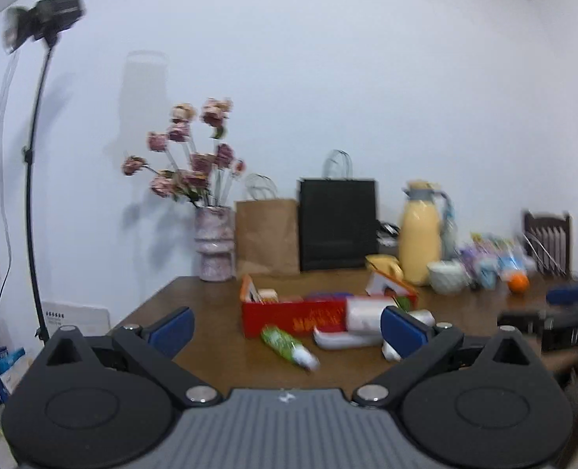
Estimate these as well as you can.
Judging by depth only, is the spot at pixel (x=457, y=161) nearer to the viewer than the red cardboard box seen at (x=290, y=316)? (yes/no)
Answer: no
What's the distance to the green bottle seen at (x=283, y=341) from the camera position? (Unit: inches)
Answer: 16.7 inches
At what distance from the camera does the spot at pixel (x=400, y=129) appear? (Unit: inches)
Answer: 40.3 inches
